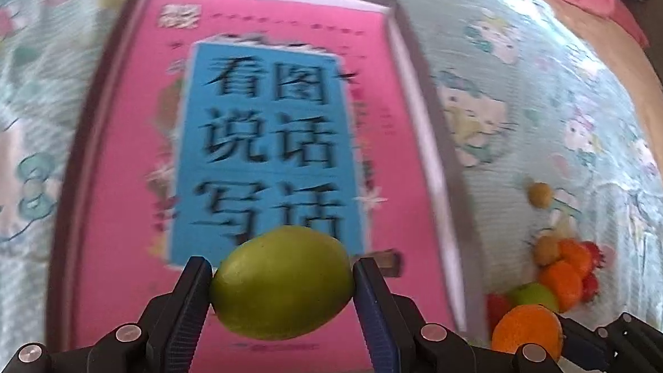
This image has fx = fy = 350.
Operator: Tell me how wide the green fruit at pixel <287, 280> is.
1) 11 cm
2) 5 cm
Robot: 2)
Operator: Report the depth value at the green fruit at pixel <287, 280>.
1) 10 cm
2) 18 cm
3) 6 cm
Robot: 1)
